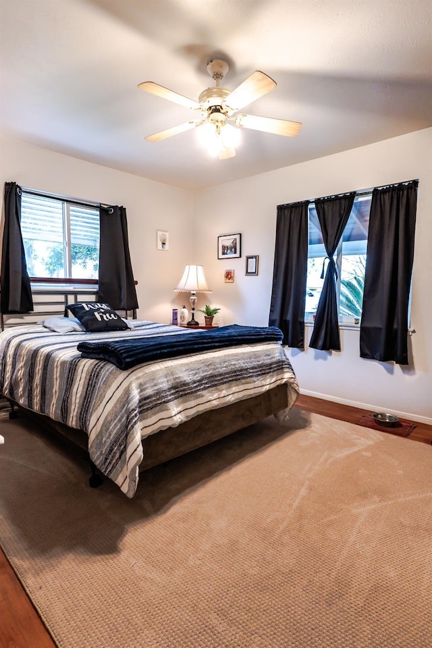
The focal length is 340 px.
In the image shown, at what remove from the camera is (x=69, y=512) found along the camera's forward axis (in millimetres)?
1773

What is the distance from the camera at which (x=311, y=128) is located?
288cm

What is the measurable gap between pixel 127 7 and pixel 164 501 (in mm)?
2555

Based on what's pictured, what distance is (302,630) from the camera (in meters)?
1.18

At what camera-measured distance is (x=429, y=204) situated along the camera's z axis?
2918mm

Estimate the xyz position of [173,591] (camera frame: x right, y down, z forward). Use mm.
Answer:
(-165, 1045, 1323)

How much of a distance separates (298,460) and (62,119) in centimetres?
320

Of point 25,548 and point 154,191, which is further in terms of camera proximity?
point 154,191

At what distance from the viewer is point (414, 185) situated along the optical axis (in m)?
2.96

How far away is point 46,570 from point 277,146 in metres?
3.51

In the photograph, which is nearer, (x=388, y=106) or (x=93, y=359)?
(x=93, y=359)

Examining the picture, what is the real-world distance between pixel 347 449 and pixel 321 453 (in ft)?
0.71

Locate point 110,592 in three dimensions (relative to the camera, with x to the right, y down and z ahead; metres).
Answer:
(-0.41, 1.04, 1.32)

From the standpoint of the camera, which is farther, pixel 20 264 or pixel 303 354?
pixel 303 354

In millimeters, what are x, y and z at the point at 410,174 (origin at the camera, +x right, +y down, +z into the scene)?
(1724, -1328, 3010)

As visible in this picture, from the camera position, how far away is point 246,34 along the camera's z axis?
6.01 ft

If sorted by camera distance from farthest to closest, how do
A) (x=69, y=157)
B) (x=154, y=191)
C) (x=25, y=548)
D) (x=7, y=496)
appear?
(x=154, y=191), (x=69, y=157), (x=7, y=496), (x=25, y=548)

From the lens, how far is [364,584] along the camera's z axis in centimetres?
137

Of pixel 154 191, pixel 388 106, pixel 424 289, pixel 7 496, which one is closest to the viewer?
pixel 7 496

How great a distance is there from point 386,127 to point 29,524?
374 cm

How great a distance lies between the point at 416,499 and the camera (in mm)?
1917

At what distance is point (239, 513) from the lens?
1789mm

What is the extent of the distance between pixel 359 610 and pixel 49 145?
13.3 ft
